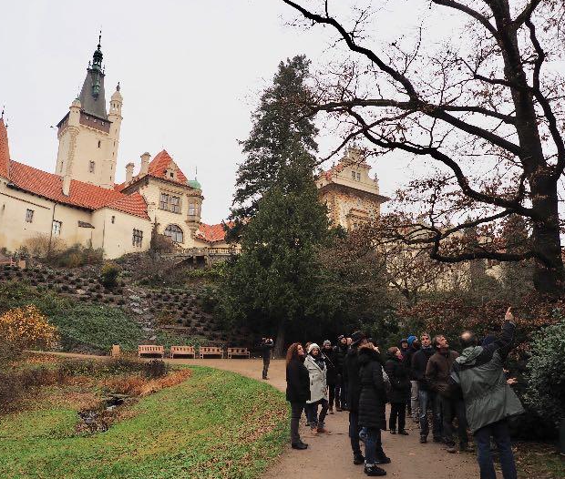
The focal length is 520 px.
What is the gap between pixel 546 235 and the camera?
32.3ft

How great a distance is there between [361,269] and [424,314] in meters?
14.1

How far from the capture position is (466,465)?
7451 mm

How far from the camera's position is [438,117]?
32.9 ft

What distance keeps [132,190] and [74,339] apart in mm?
34748

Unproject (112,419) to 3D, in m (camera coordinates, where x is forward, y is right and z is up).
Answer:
(13.25, -4.31, -4.57)

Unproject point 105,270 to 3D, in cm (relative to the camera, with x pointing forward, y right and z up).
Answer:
(3264, -1107, -191)

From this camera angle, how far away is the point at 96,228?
49137 millimetres

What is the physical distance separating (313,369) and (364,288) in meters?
15.0

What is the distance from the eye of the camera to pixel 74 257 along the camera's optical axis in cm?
4329

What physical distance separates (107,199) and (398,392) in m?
48.1

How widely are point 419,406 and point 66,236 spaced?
44.8 metres

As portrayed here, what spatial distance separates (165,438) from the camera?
33.8ft

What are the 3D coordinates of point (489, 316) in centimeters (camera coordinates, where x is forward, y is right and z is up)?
(964, 379, -141)

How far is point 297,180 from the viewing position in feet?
97.8

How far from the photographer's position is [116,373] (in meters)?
19.3

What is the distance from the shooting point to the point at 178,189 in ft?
182

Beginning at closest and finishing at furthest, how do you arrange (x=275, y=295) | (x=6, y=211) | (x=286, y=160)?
(x=275, y=295)
(x=286, y=160)
(x=6, y=211)

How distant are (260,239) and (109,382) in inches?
481

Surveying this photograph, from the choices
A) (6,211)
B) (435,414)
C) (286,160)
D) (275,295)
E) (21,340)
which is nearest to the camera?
(435,414)

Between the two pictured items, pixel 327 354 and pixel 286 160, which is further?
pixel 286 160

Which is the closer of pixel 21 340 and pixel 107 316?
pixel 21 340

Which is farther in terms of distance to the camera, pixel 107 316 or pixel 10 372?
pixel 107 316
